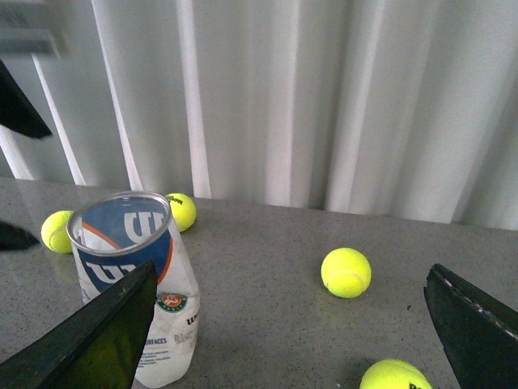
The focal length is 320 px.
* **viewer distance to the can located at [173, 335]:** 0.267 m
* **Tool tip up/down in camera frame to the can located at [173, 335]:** Down
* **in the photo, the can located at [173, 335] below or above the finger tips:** Below
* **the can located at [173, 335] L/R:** Left
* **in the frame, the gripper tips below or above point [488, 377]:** Above
